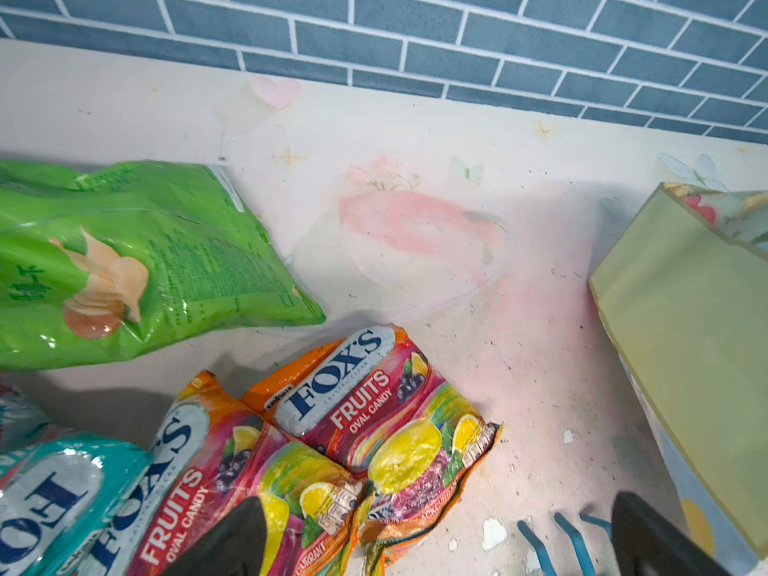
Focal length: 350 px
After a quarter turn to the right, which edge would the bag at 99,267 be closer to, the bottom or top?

Top

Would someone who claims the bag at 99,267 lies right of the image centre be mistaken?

Yes

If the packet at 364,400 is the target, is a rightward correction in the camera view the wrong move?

Yes

